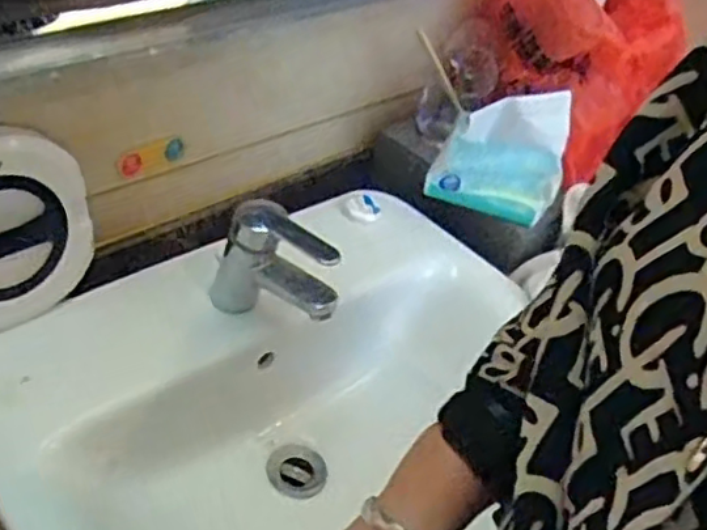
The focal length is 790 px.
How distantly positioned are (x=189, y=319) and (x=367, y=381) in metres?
0.20

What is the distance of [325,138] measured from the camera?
0.93 meters

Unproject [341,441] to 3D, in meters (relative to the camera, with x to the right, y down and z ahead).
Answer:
(-0.013, 0.177, 0.792)

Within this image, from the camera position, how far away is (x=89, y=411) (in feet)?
2.04

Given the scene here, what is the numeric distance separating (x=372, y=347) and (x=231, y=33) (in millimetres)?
341

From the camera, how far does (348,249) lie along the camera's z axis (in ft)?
2.76

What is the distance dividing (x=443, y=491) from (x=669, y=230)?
0.25 meters

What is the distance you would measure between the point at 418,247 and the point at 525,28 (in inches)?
11.29

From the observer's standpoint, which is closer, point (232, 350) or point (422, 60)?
point (232, 350)

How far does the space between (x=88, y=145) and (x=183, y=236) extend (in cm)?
16.2

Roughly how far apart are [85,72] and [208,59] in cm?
12.7

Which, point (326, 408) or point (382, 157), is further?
point (382, 157)

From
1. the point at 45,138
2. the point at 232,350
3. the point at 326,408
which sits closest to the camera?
the point at 45,138

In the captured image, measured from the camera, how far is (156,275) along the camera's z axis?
747 mm

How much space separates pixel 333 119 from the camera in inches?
36.09

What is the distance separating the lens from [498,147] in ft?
2.78

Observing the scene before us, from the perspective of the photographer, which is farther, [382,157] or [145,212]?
[382,157]

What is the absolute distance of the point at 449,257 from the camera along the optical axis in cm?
83.8

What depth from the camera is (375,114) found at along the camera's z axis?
96.6cm

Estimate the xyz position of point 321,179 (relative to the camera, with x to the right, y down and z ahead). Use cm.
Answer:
(-4.0, -10.4, 96.1)

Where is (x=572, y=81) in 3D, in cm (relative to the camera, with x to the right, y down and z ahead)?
(24.4, -20.6, 91.4)

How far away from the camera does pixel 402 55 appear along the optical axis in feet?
3.05

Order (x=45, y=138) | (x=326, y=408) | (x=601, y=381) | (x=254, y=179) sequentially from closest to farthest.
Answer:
(x=601, y=381)
(x=45, y=138)
(x=326, y=408)
(x=254, y=179)
